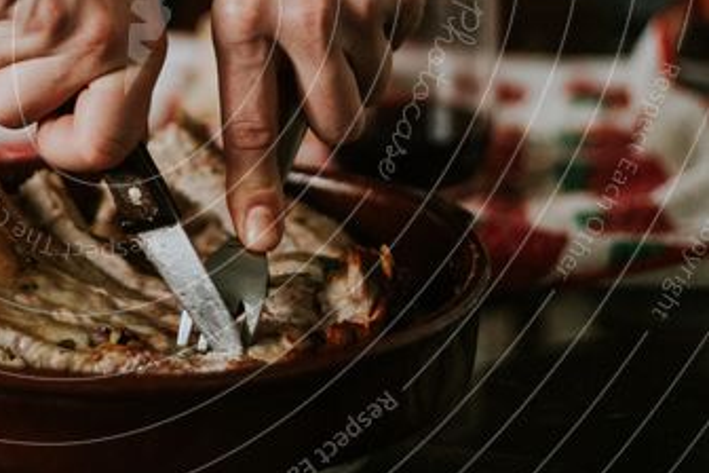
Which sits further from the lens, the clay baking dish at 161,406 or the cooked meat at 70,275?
the cooked meat

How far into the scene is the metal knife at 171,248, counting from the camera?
approx. 114.0 centimeters

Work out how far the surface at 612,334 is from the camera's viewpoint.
approx. 124.7 centimeters

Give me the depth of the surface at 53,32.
approx. 116.9 centimeters

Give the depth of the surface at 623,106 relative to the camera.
approx. 157.1 centimeters

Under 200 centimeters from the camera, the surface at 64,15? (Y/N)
Y

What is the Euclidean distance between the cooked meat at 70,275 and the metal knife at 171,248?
approx. 6.0 centimeters

